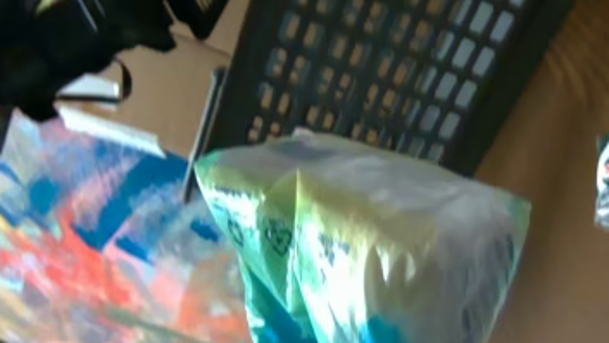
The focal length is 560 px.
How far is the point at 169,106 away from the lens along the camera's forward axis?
3.373 feet

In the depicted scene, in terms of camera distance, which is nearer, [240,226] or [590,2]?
[240,226]

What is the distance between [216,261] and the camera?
119.8cm

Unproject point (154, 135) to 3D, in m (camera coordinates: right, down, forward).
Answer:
(-0.264, -0.064, 1.056)

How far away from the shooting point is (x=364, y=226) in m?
0.076

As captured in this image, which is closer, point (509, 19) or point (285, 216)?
point (285, 216)

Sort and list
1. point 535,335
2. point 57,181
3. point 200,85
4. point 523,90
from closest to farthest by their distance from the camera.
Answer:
point 535,335, point 523,90, point 200,85, point 57,181

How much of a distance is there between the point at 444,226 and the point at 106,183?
1124 mm

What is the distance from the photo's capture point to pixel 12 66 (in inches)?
18.01

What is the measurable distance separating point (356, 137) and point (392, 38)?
0.106 m

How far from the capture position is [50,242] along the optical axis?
1.187 m

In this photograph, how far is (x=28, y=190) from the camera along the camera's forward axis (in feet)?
3.743

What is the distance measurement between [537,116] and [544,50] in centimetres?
7.5

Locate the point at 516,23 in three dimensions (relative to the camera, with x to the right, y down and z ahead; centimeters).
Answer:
(19.9, -13.8, 50.4)

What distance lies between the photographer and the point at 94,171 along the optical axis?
111.8 cm

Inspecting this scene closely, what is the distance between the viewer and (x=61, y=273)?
1218mm

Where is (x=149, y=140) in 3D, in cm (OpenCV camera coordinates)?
(-27.5, -5.5, 106.1)

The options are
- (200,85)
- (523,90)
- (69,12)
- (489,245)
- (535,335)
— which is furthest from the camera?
(200,85)

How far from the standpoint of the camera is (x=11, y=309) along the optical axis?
1.253 m

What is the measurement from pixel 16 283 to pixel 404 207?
1318 mm

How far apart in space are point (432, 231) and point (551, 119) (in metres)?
0.436

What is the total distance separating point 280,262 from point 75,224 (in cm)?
116.9
